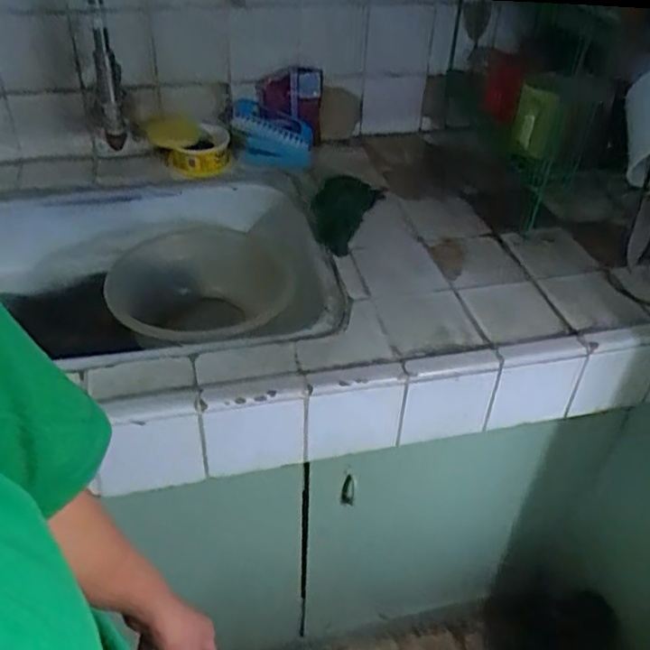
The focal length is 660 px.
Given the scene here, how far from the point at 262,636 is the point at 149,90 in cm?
96.1

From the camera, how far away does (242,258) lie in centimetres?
105.2

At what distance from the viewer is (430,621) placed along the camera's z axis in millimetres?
1244

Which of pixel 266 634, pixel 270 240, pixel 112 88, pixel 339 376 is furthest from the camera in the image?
pixel 266 634

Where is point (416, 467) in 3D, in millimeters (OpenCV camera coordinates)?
(122, 189, 872)

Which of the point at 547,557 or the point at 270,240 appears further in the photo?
the point at 547,557

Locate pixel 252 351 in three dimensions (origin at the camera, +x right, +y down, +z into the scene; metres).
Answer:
(-0.084, 0.031, 0.756)

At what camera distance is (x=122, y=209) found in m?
1.09

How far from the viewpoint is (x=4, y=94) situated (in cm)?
106.7

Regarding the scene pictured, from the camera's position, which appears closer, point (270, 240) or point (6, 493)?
point (6, 493)

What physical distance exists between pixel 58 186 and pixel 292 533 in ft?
2.28

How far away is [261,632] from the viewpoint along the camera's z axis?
3.798ft

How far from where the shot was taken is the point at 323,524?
102.0 centimetres

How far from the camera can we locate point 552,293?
0.91 m

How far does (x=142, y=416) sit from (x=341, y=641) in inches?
32.33

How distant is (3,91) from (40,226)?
21.9 cm

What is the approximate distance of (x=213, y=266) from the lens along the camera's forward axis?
1.08 m

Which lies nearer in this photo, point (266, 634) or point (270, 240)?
point (270, 240)

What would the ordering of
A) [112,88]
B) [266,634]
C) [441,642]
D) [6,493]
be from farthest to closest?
1. [441,642]
2. [266,634]
3. [112,88]
4. [6,493]

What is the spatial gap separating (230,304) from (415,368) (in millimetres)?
377

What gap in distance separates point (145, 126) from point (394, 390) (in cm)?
71.0

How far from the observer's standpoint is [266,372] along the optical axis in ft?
2.37

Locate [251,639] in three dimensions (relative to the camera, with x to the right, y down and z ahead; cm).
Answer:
(-13.0, 55.5, 116.0)
